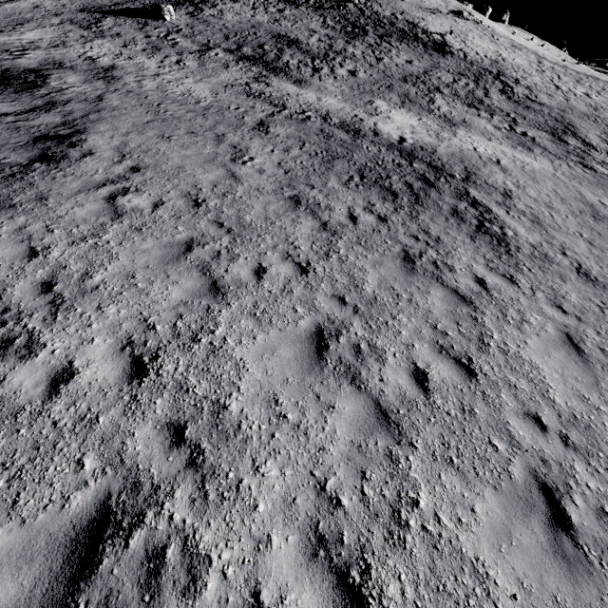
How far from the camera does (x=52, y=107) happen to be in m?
12.9

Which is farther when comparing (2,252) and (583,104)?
(583,104)

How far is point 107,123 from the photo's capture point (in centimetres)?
1236

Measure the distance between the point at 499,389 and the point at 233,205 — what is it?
8.19 m

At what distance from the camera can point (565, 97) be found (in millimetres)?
27969

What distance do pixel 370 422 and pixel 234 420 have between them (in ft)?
6.82

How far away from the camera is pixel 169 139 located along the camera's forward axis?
1202 centimetres

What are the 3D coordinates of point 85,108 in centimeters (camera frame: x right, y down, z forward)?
(-951, -848, 1320)

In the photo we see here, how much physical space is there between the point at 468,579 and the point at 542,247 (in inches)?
405

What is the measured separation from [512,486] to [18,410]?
694cm

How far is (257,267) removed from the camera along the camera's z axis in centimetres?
726

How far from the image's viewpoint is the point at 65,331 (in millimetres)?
5164

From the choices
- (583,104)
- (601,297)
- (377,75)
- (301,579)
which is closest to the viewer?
(301,579)

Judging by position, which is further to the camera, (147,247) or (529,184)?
(529,184)

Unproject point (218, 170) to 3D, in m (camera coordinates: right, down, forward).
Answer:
(-3.00, -4.71, 10.73)

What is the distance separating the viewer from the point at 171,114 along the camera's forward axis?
45.9ft

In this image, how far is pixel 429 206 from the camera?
11109 mm

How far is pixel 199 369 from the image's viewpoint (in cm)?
500

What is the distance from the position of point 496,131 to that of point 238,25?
87.3 feet

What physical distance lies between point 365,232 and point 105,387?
749cm

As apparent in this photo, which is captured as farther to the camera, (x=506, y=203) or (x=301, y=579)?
(x=506, y=203)

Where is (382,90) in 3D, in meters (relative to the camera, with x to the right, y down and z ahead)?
(5.94, -16.16, 23.03)

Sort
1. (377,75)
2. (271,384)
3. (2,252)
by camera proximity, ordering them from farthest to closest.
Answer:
(377,75) > (2,252) > (271,384)
